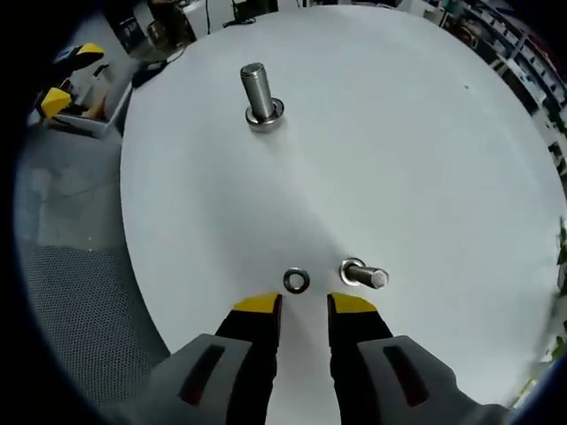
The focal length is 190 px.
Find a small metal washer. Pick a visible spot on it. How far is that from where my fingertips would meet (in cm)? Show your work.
Where the fingertips would meet: at (313, 288), depth ≈ 12.8 cm
Small metal washer: at (294, 270), depth ≈ 13.2 cm
Forward = object depth - fingertip depth = 13.2 - 12.8 = 0.4 cm
Right of the fingertips ≈ -1.3 cm
Down from the fingertips ≈ -1.3 cm
Straight-line distance = √(forward² + right² + down²) = √(0.4² + (-1.3)² + (-1.3)²) = 1.9 cm
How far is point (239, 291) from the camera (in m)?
0.130
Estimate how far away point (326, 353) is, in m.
0.113
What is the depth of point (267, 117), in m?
0.149
